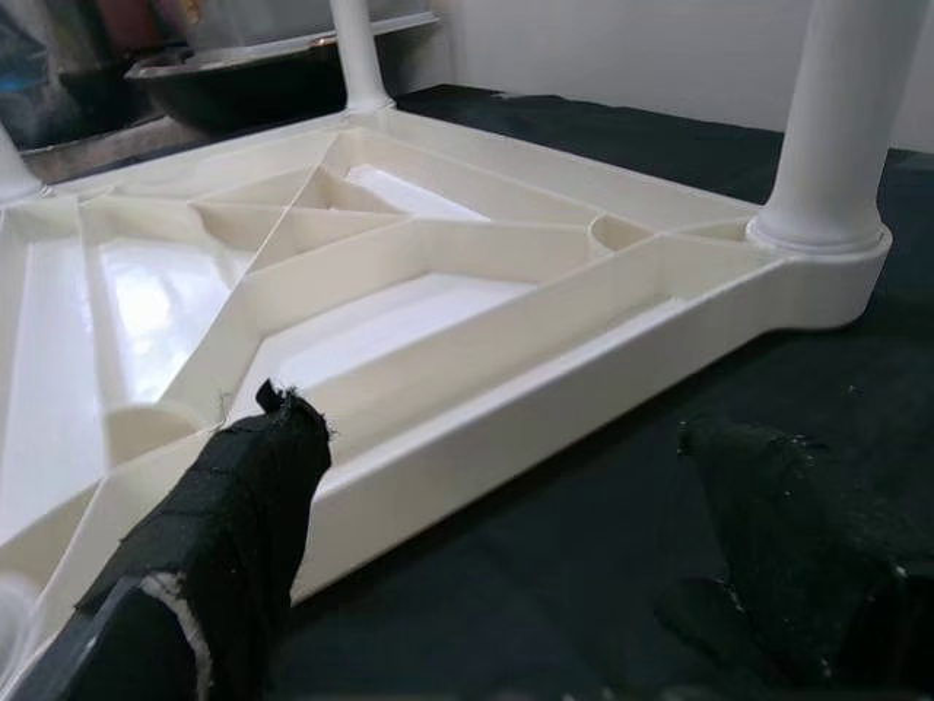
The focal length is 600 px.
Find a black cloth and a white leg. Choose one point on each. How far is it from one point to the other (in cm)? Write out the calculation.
Black cloth: at (527, 595), depth ≈ 15.6 cm
White leg: at (368, 95), depth ≈ 56.9 cm
Gap in the image plane ≈ 32.7 cm
Depth gap = 56.9 - 15.6 = 41.3 cm
Straight-line distance = sqrt(gap in the image plane^2 + depth gap^2) = sqrt(32.7^2 + 41.3^2) = 52.7 cm
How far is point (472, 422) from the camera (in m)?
0.17
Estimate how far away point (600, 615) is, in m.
0.15
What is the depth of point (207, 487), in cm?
7.1
